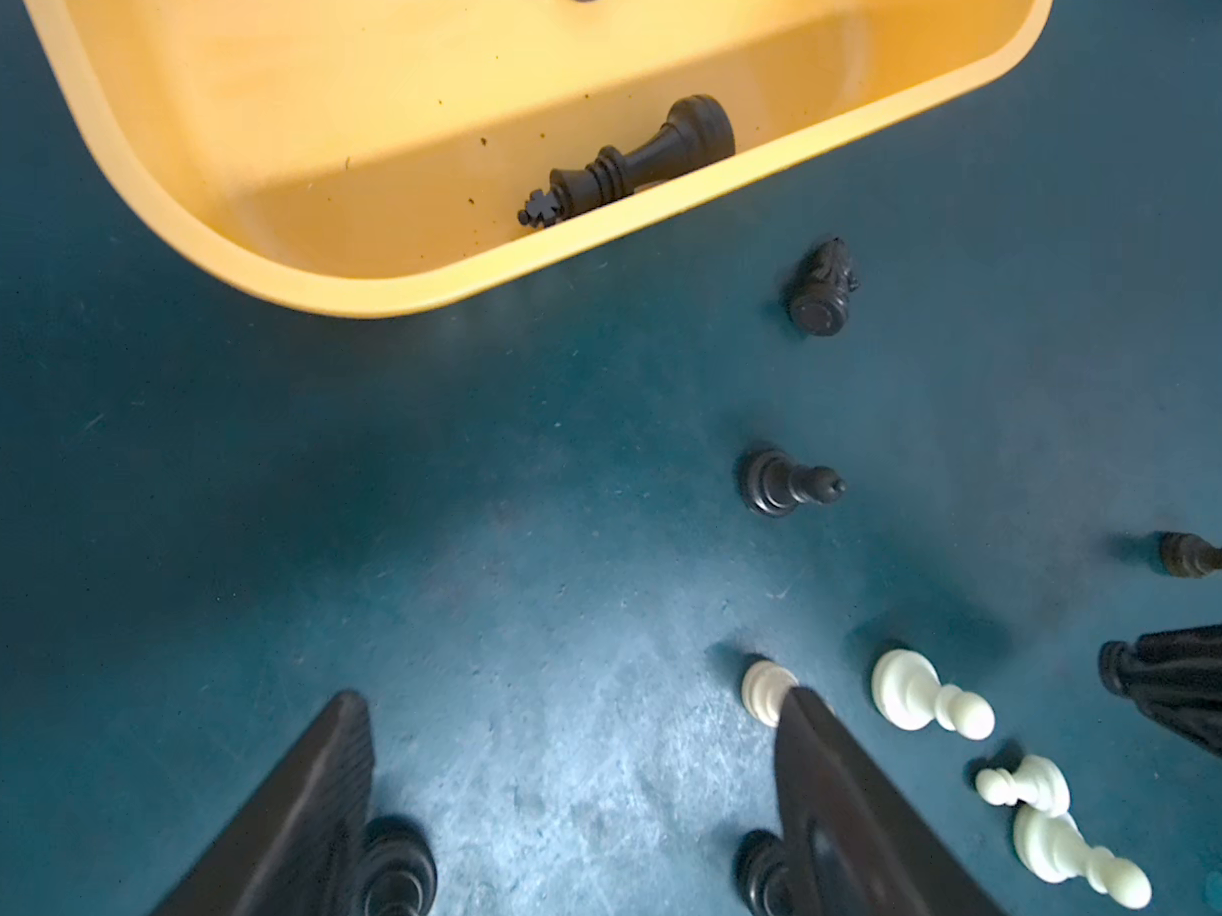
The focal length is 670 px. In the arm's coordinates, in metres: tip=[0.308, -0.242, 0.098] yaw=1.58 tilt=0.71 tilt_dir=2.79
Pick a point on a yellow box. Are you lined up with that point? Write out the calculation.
Yellow box: at (334, 68)
Spot straight below the gripper: (476, 631)
Gap right in the image: about -0.043 m
Gap up in the image: about 0.141 m
Image right, in the arm's axes = (cos(yaw), sin(yaw)) = (cos(1.58), sin(1.58)) = (-0.009, 1.000)
Image up, in the arm's axes = (-sin(yaw), cos(yaw)) = (-1.000, -0.009)
Move = gap right * image right + gap up * image up = -0.043 * (-0.009, 1.000) + 0.141 * (-1.000, -0.009) = (-0.141, -0.044) m
New position = tip + move = (0.308, -0.242) + (-0.141, -0.044) = (0.167, -0.286) m
Length of the move = sqrt((-0.141)^2 + (-0.044)^2) = 0.148 m
Lined up (within 0.02 m)? 0.148 >= 0.02, so no
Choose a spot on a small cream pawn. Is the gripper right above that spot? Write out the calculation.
Small cream pawn: at (1054, 851)
Spot straight below the gripper: (476, 631)
Gap right in the image: about 0.177 m
Gap up in the image: about -0.068 m
Image right, in the arm's axes = (cos(yaw), sin(yaw)) = (cos(1.58), sin(1.58)) = (-0.009, 1.000)
Image up, in the arm's axes = (-sin(yaw), cos(yaw)) = (-1.000, -0.009)
Move = gap right * image right + gap up * image up = 0.177 * (-0.009, 1.000) + (-0.068) * (-1.000, -0.009) = (0.066, 0.178) m
New position = tip + move = (0.308, -0.242) + (0.066, 0.178) = (0.374, -0.064) m
Length of the move = sqrt(0.066^2 + 0.178^2) = 0.190 m
Lined up (within 0.02 m)? 0.190 >= 0.02, so no
